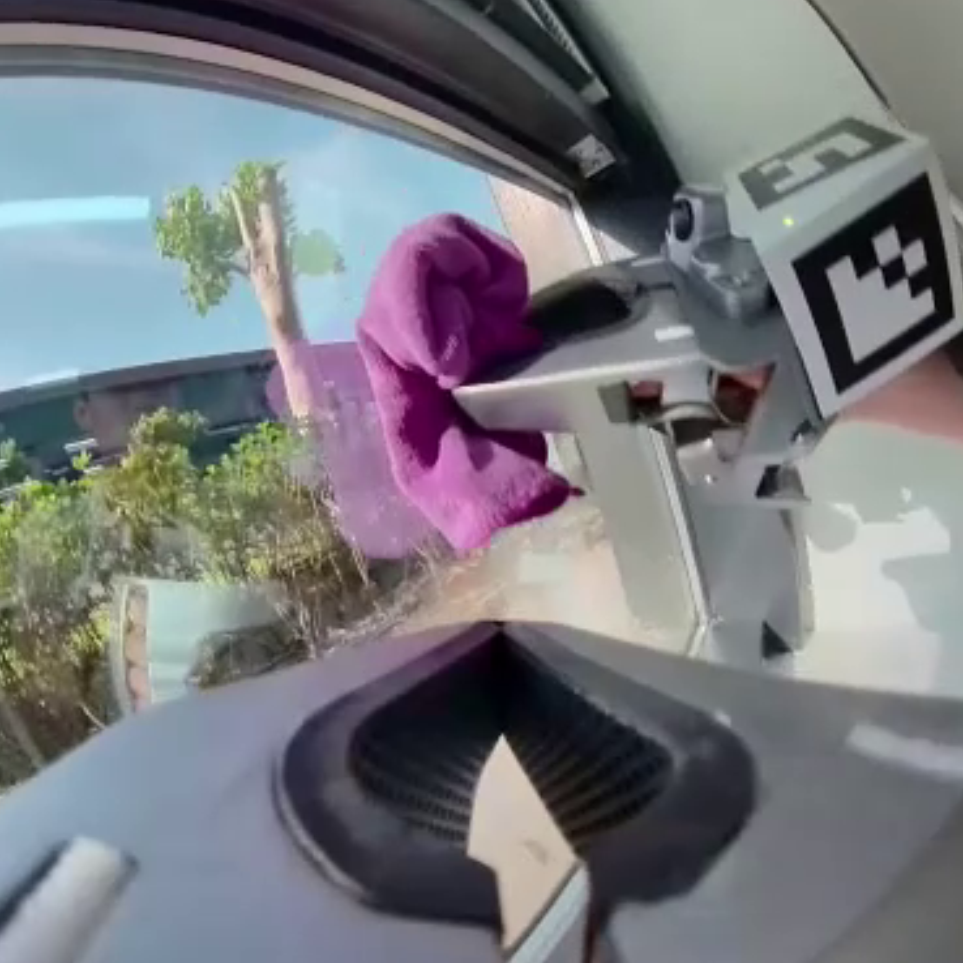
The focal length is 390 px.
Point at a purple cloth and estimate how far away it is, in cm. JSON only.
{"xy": [447, 296], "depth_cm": 14.0}
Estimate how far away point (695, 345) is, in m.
0.125
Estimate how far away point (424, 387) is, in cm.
15.6
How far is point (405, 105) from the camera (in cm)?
23.9
